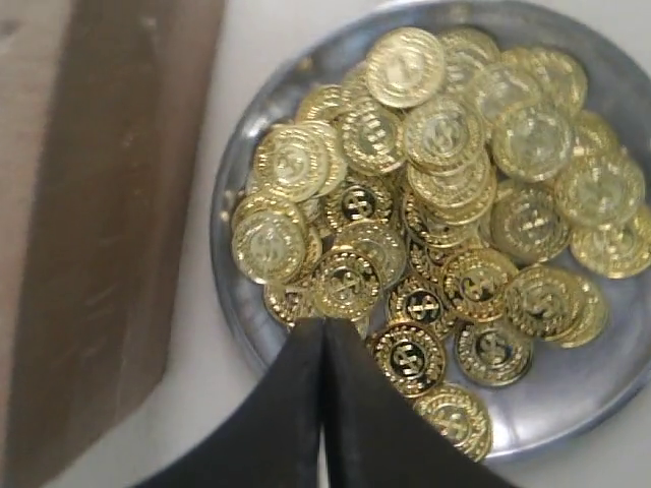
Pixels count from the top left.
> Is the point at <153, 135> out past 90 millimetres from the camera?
Yes.
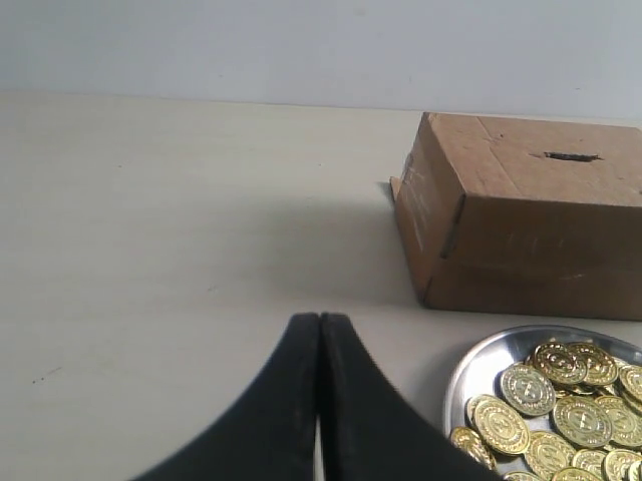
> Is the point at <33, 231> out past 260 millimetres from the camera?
Yes.
